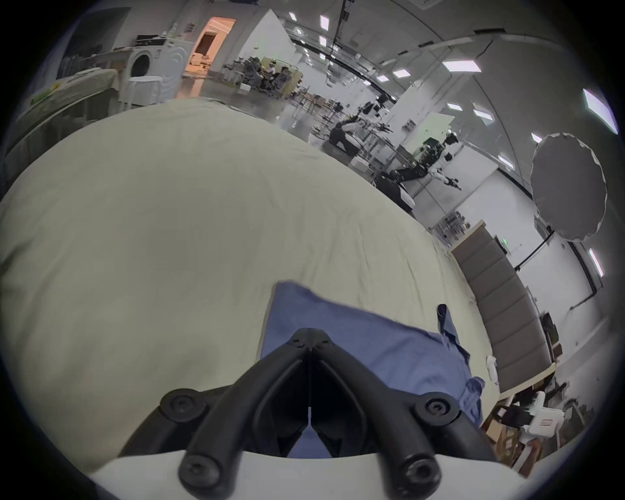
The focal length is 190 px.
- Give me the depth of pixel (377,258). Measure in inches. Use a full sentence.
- The distance from the camera to pixel (377,258) is 16.8 in.
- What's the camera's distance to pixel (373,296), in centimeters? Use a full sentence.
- Pixel (373,296) is at a depth of 32.5 cm.
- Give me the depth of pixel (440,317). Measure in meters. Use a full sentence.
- The distance from the camera to pixel (440,317) is 0.428 m.
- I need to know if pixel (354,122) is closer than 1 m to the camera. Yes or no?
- no
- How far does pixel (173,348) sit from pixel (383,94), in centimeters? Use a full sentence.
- Pixel (383,94) and pixel (173,348) sit about 440.8 cm from each other.
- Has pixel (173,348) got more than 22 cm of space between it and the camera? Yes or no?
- no
